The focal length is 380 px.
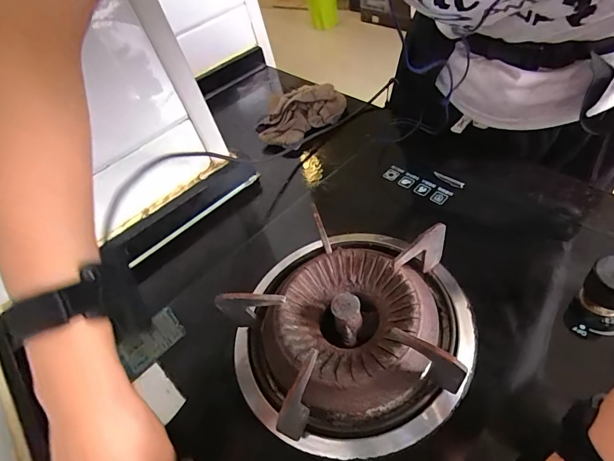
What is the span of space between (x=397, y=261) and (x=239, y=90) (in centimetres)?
56.6

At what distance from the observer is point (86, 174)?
0.256 metres

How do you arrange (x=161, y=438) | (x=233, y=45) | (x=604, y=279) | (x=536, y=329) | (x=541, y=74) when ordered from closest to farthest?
(x=161, y=438) → (x=604, y=279) → (x=541, y=74) → (x=536, y=329) → (x=233, y=45)

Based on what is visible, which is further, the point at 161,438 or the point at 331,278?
the point at 331,278

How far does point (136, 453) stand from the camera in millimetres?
229

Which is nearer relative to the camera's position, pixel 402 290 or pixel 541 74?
pixel 402 290

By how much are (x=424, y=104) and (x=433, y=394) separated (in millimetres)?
407

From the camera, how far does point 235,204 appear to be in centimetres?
52.9

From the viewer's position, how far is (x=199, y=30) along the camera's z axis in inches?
26.53

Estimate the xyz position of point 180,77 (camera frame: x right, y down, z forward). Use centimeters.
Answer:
(-13.6, -16.6, 42.3)

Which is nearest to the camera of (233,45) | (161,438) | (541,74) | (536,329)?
(161,438)

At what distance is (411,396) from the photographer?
0.967ft

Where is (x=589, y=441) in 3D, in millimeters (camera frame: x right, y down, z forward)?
(140, 104, 176)

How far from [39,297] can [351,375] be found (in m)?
0.205

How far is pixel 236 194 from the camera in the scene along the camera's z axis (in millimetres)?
525

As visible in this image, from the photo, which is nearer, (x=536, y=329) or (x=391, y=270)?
(x=391, y=270)

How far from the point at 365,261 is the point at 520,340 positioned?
32.9cm

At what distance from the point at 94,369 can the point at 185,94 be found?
0.312 meters

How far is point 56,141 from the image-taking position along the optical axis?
236mm

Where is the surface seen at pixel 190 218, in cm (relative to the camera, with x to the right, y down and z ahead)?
(-14.8, -1.6, 49.9)

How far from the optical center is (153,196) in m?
0.484

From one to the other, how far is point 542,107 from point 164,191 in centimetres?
44.9

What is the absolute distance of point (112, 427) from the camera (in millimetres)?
225
